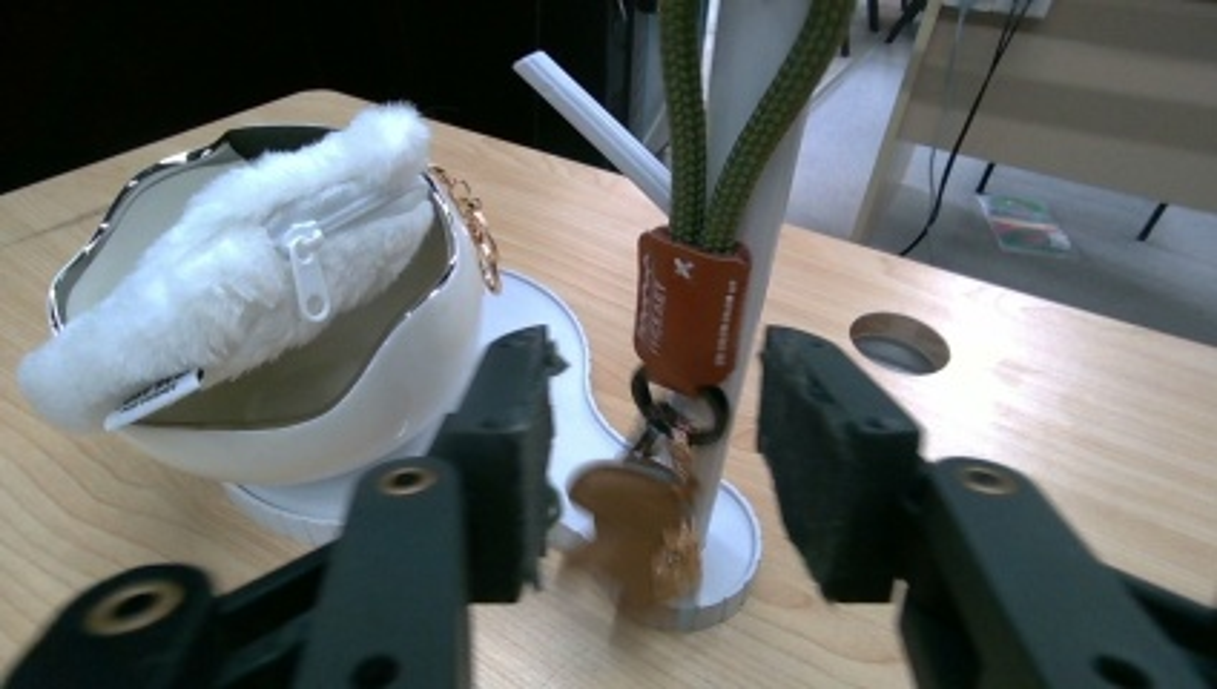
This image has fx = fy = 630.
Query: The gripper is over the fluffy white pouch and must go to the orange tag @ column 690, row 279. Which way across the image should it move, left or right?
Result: Right
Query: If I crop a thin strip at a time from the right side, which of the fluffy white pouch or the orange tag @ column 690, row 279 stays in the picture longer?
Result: The fluffy white pouch
